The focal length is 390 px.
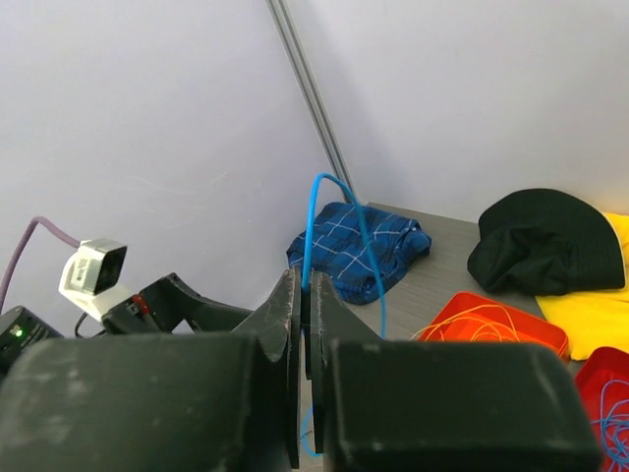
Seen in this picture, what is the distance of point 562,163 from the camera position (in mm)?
649

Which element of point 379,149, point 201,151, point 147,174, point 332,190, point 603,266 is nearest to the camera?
point 603,266

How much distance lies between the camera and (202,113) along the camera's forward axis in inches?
31.34

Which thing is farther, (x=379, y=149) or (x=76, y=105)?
(x=379, y=149)

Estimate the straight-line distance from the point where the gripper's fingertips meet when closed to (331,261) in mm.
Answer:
731

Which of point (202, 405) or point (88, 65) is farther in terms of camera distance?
point (88, 65)

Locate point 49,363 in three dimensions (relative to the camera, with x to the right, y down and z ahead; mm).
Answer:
(-23, 11, 33)

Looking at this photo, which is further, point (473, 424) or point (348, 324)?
point (348, 324)

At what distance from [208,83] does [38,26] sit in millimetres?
288

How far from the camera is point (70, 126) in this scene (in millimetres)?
650

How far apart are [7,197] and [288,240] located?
0.594m

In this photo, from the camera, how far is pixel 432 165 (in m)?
0.854

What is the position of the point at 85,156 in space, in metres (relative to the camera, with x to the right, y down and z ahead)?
(-0.408, -0.139, 0.675)

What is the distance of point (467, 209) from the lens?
866 mm

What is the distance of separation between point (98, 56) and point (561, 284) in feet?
2.815

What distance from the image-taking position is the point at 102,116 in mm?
679

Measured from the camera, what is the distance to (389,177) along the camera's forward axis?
0.980m

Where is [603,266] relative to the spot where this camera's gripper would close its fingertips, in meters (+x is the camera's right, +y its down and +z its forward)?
(0.429, 0.028, 0.415)

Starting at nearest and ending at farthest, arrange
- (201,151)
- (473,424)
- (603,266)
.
(473,424), (603,266), (201,151)

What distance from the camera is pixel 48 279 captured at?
2.238ft

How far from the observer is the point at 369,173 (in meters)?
1.025

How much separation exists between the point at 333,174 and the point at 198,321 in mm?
749

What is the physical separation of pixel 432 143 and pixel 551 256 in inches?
12.95

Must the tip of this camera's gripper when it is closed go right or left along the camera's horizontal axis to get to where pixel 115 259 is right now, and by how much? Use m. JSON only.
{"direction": "left", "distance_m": 0.174}

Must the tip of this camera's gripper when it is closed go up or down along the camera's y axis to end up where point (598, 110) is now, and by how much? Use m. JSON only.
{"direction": "up", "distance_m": 0.203}

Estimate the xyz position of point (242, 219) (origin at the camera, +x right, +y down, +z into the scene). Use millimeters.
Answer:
(-175, -38, 917)
